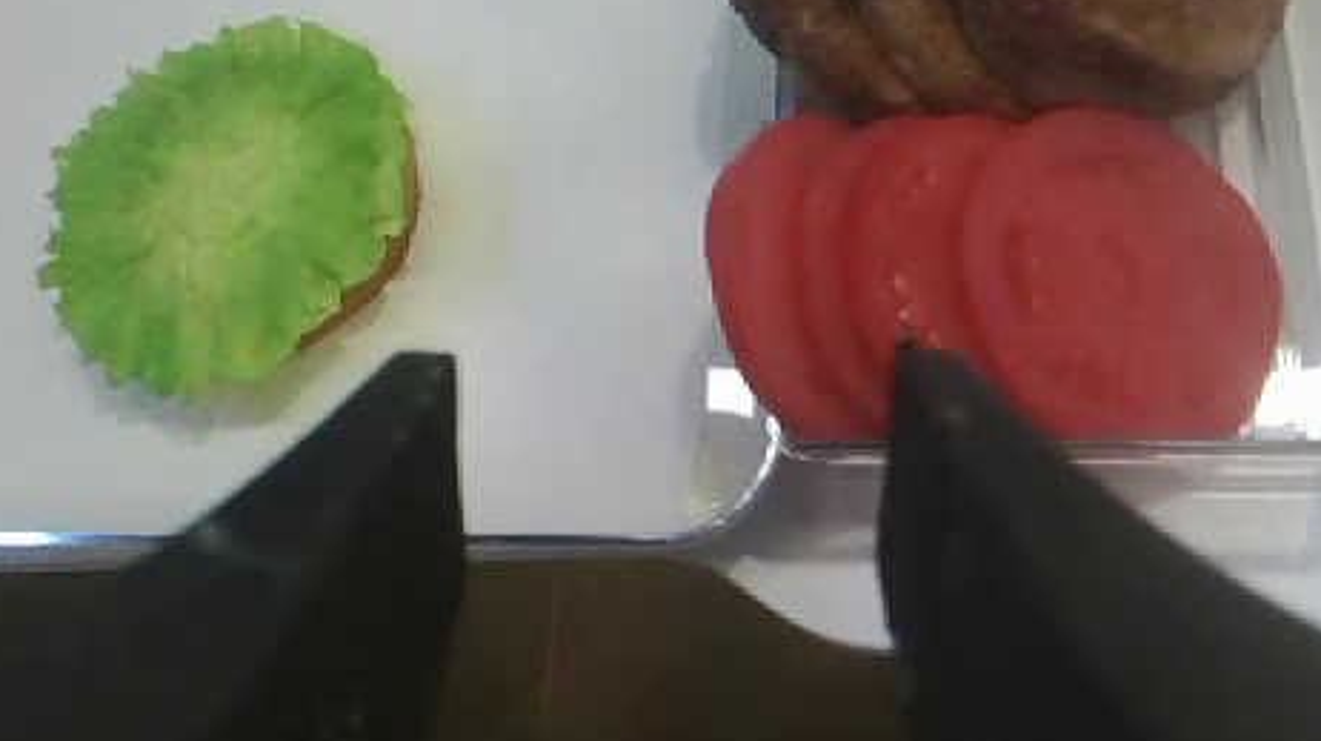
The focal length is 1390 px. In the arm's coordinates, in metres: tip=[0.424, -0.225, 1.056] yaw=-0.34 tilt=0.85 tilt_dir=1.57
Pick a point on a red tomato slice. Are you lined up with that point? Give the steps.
Red tomato slice: pixel (1119, 267)
Going straight down, the gripper lands at: (1014, 659)
Gap right in the picture ~ 0.035 m
Gap up in the picture ~ 0.084 m
Picture right, in the arm's axes = (cos(yaw), sin(yaw)) = (cos(-0.34), sin(-0.34)) = (0.943, -0.333)
Picture up, in the arm's axes = (-sin(yaw), cos(yaw)) = (0.333, 0.943)
Move = gap right * picture right + gap up * picture up = 0.035 * (0.943, -0.333) + 0.084 * (0.333, 0.943) = (0.061, 0.068) m
Target = tip + move = (0.424, -0.225) + (0.061, 0.068) = (0.485, -0.157) m
Length of the move = sqrt(0.061**2 + 0.068**2) = 0.091 m
Lined up (within 0.02 m)? 0.091 >= 0.02, so no
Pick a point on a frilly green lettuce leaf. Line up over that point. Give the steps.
Frilly green lettuce leaf: pixel (238, 190)
Going straight down, the gripper lands at: (1014, 659)
Gap right in the picture ~ -0.207 m
Gap up in the picture ~ 0.133 m
Picture right, in the arm's axes = (cos(yaw), sin(yaw)) = (cos(-0.34), sin(-0.34)) = (0.943, -0.333)
Picture up, in the arm's axes = (-sin(yaw), cos(yaw)) = (0.333, 0.943)
Move = gap right * picture right + gap up * picture up = -0.207 * (0.943, -0.333) + 0.133 * (0.333, 0.943) = (-0.151, 0.194) m
Target = tip + move = (0.424, -0.225) + (-0.151, 0.194) = (0.273, -0.031) m
Length of the move = sqrt((-0.151)**2 + 0.194**2) = 0.246 m
Lined up already (within 0.02 m)? 0.246 >= 0.02, so no
